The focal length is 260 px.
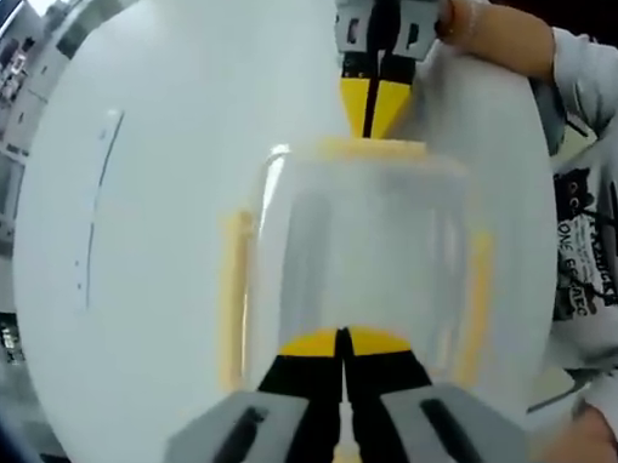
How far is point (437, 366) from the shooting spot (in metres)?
0.177

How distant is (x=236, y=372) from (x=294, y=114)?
25.0 centimetres

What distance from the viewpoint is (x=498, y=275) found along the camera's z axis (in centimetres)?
17.7

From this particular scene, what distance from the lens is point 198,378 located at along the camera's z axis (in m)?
0.211

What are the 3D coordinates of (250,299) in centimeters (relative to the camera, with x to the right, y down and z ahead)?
(-5.1, 5.9, 21.1)

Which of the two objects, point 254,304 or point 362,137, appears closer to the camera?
point 362,137

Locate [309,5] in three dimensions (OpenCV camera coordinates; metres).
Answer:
(-0.012, -0.314, 0.255)

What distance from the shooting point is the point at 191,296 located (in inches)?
8.73

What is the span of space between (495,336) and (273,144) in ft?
0.893

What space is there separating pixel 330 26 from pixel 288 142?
0.580ft

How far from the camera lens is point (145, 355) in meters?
0.224

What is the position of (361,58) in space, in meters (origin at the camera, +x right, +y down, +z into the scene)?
(0.032, -0.114, 0.139)

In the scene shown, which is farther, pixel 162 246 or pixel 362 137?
pixel 162 246

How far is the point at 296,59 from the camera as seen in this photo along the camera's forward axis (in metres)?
0.239

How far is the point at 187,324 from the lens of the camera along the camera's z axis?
0.219 m

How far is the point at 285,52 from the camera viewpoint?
0.244 meters

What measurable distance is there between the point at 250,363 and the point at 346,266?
12.3cm

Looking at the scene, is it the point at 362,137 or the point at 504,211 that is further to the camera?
the point at 504,211

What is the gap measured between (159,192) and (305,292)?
7.40 inches

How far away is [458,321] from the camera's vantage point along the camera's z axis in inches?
7.07

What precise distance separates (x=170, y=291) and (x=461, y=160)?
1.005ft
